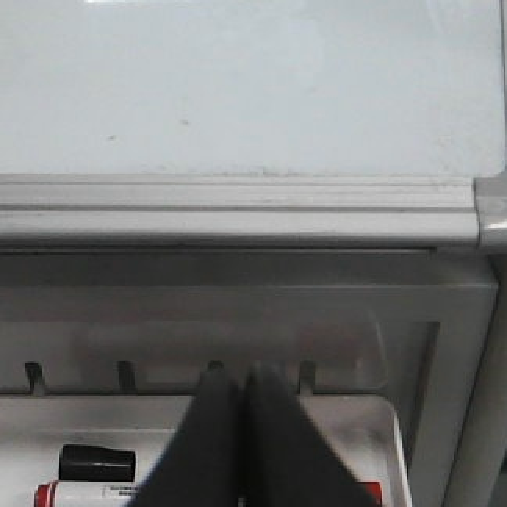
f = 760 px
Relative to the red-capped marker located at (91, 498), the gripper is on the right.
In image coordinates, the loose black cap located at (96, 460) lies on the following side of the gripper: left.
